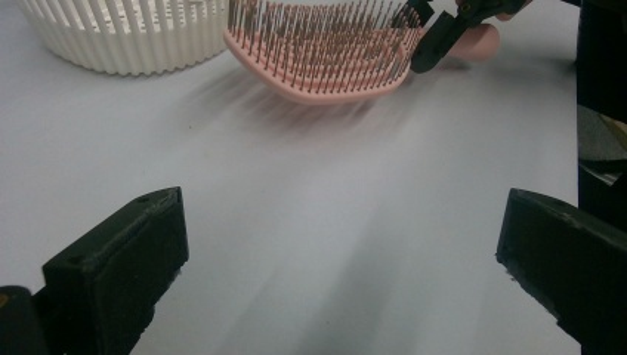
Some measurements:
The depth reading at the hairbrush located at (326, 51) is 189 millimetres.
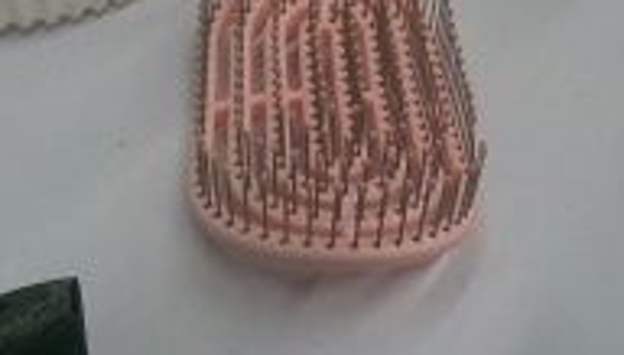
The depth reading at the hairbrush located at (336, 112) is 185 millimetres.
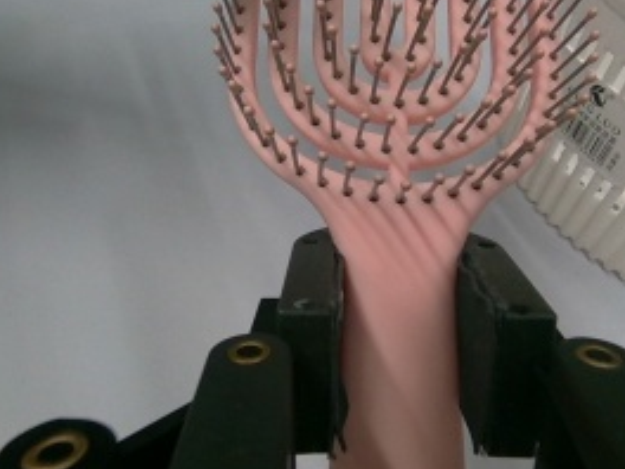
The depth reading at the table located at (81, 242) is 217 millimetres.
